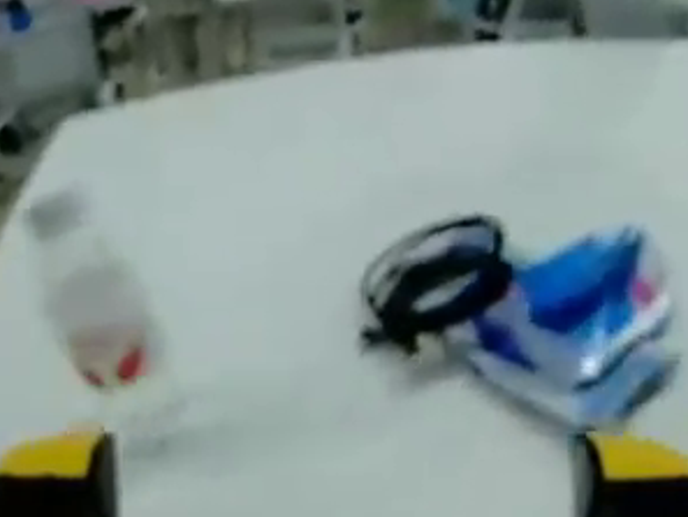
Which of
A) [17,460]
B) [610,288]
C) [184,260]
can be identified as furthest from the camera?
[184,260]

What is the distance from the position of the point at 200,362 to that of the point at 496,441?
8.40 inches

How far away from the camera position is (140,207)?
549 mm

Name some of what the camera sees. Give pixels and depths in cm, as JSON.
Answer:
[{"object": "bottle", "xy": [100, 321], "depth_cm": 22.5}]

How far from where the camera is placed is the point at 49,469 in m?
0.081

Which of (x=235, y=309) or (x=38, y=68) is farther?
(x=38, y=68)

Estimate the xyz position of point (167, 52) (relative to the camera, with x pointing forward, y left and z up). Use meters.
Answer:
(2.437, 0.977, 1.132)

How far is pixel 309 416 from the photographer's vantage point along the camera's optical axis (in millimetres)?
306

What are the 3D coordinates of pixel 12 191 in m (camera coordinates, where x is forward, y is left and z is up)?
(2.336, 1.889, 0.362)

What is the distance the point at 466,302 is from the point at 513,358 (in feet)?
0.170

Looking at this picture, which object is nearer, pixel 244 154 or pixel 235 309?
pixel 235 309

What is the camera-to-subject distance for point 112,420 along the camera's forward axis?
303 millimetres

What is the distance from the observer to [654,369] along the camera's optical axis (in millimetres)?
278

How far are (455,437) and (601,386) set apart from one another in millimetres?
101

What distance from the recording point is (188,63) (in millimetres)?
2505

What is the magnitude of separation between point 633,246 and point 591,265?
43 millimetres

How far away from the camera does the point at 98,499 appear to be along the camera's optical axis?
8.1cm

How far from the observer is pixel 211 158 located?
25.54 inches
